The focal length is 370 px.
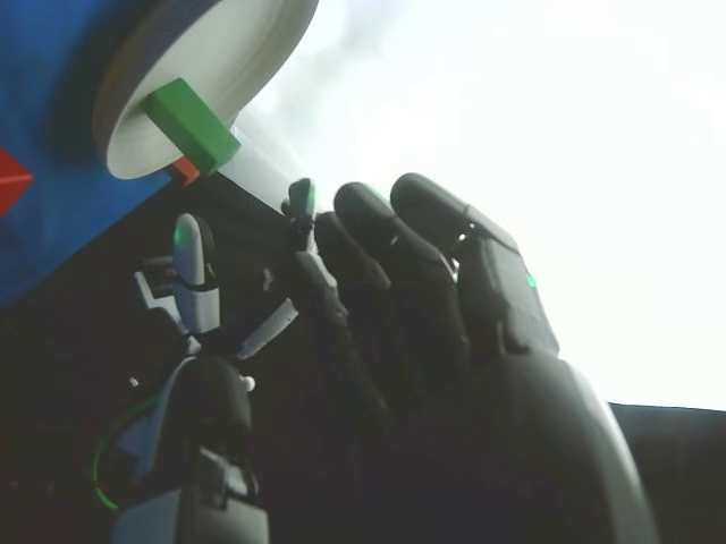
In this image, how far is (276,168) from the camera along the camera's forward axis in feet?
1.809

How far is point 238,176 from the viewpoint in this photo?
21.90 inches

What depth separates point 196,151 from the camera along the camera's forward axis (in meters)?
0.274
